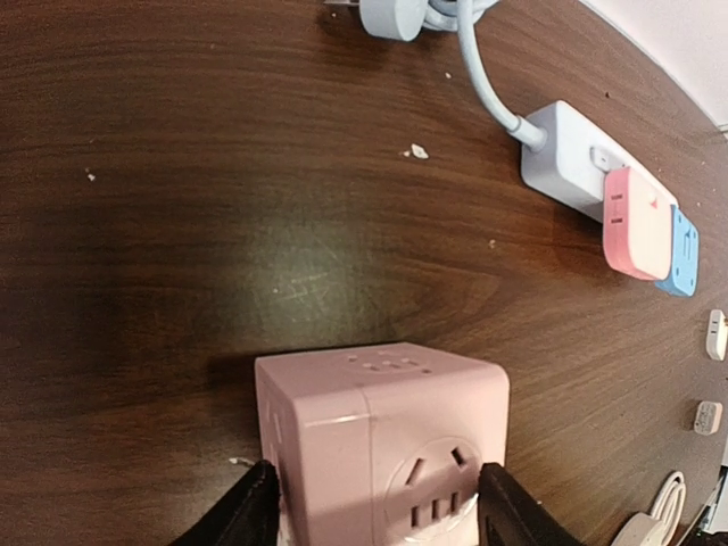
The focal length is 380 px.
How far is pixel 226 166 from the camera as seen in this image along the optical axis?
0.12m

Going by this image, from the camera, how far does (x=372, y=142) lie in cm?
14.6

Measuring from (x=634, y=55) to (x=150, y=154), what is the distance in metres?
0.42

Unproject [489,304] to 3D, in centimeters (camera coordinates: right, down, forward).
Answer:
(5.4, 0.9, 17.3)

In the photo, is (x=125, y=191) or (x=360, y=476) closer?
(x=360, y=476)

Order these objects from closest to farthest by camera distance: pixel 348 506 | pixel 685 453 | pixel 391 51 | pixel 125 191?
pixel 348 506, pixel 125 191, pixel 391 51, pixel 685 453

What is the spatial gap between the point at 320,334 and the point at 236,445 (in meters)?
0.05

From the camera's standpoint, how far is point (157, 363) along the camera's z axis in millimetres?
111

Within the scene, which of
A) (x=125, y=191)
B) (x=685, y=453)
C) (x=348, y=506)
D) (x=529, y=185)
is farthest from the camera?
(x=685, y=453)

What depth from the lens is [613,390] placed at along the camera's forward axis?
23.1cm

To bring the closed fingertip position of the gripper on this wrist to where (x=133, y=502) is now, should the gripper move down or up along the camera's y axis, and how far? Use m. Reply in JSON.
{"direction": "down", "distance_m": 0.025}

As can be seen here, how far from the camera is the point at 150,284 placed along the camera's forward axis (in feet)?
0.36

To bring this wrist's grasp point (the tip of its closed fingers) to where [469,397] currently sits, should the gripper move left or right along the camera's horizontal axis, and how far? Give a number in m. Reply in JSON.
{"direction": "right", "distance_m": 0.023}

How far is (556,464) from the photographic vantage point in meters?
0.20

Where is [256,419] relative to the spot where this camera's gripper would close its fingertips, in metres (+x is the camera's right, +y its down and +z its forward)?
(-0.043, -0.005, 0.033)

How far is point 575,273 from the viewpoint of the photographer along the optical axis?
20.5cm

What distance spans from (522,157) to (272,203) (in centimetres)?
12.9

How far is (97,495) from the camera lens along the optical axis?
3.85 inches

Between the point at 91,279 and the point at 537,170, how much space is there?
193 millimetres

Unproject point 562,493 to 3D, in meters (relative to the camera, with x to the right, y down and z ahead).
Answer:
(0.126, 0.139, 0.209)

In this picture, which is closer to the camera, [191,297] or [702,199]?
[191,297]

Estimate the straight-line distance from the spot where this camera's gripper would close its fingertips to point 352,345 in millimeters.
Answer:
59

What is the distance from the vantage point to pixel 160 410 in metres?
0.11

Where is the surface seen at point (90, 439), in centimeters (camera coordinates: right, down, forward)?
(-9.7, 5.3, 9.9)

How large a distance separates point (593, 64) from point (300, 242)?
0.27 meters

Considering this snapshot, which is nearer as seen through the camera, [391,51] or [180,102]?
[180,102]

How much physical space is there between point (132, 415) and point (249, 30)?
0.15 meters
